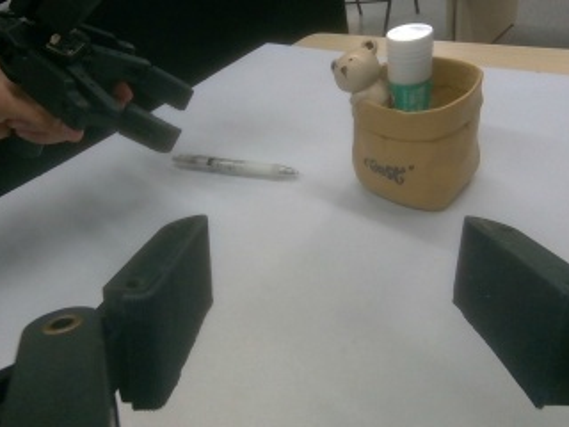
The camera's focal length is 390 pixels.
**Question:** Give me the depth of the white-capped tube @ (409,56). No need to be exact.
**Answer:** I'd say 0.21 m.

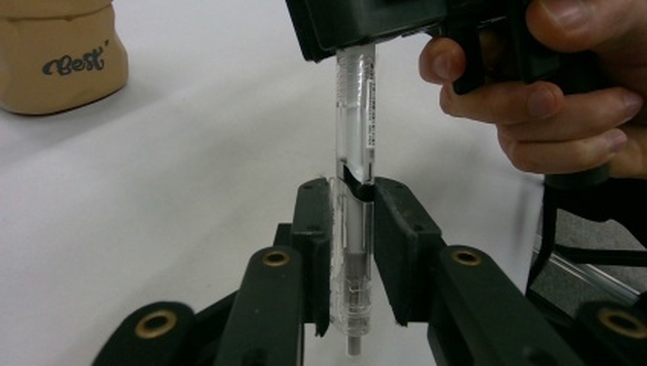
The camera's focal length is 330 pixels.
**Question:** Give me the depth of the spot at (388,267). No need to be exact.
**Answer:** I'd say 0.08 m.

